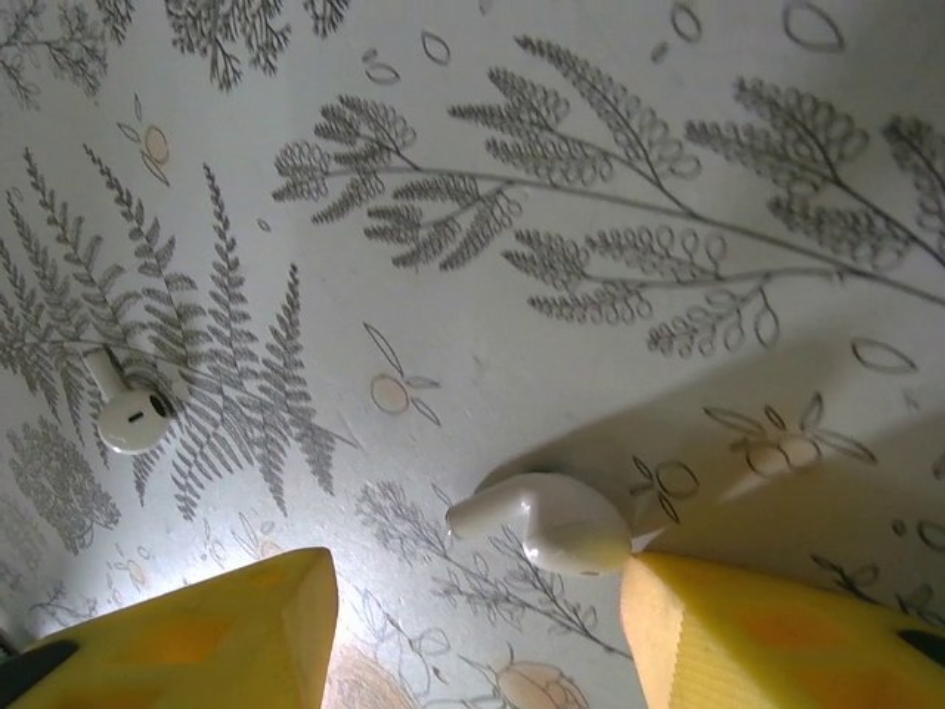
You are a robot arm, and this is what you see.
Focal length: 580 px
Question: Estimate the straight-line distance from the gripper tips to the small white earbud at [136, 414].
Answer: 10cm

